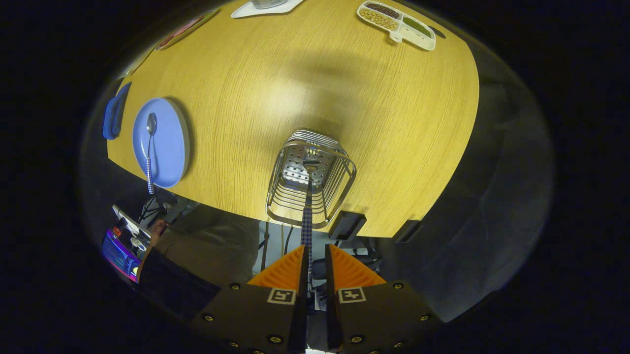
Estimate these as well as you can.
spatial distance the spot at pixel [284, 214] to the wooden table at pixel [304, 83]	0.264 metres.
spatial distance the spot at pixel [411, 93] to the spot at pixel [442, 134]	0.112 metres.
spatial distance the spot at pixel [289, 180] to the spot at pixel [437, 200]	0.384 metres.
